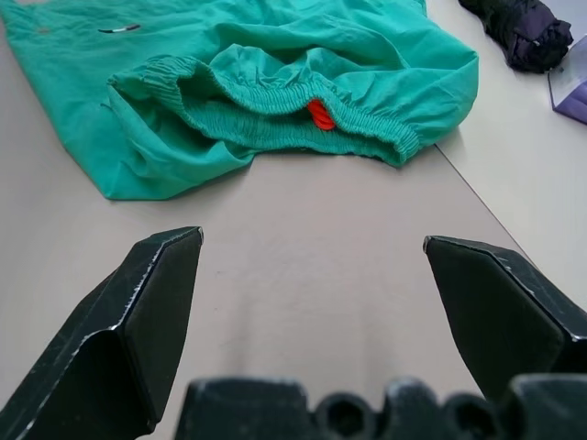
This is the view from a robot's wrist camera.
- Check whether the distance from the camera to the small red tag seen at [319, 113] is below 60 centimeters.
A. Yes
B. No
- A.
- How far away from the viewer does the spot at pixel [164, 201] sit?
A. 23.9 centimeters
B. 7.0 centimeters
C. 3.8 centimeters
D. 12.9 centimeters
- A.
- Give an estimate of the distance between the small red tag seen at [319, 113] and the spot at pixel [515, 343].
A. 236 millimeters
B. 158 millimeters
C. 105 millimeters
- A.
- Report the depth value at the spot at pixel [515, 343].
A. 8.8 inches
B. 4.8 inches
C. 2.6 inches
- C.
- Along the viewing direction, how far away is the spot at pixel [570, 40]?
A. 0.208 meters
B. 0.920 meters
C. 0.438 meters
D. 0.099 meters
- C.
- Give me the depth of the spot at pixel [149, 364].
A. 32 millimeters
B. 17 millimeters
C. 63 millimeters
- C.
